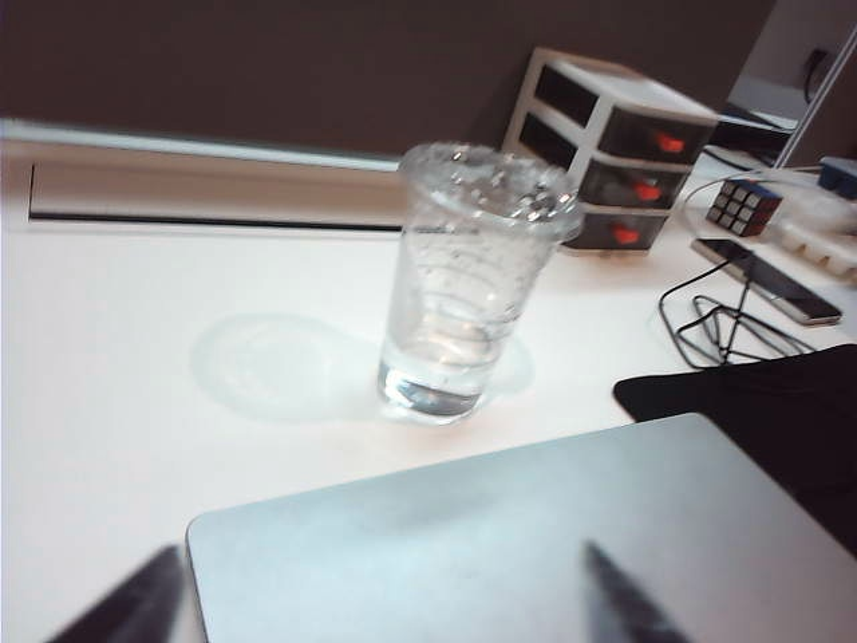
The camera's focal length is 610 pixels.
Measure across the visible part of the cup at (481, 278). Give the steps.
Actual span ~ 15.3 cm
Endpoints: (468, 413), (495, 151)
Apparent span = sqrt((495 - 468)**2 + (413 - 151)**2) = 263 px
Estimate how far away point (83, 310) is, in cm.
36.3
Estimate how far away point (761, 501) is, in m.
0.350
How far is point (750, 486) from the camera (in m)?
0.358
